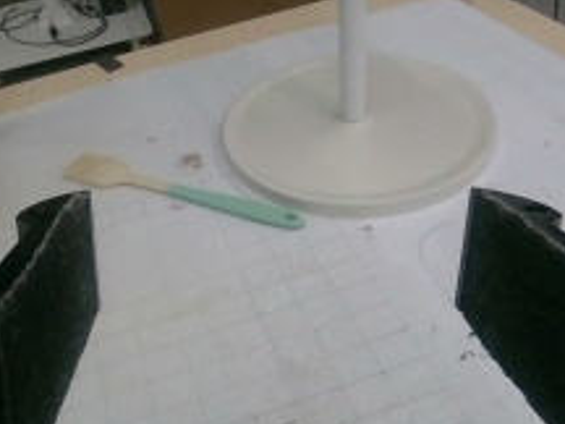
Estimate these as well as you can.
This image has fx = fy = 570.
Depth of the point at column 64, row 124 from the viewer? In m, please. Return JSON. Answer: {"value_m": 0.518}
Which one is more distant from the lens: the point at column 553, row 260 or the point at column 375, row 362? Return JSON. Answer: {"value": "point at column 375, row 362"}
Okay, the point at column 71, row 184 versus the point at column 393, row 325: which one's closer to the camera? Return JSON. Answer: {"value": "point at column 393, row 325"}
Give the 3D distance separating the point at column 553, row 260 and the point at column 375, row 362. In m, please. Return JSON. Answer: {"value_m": 0.233}
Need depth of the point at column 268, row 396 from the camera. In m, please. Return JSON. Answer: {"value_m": 0.294}
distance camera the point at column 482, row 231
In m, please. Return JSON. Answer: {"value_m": 0.102}
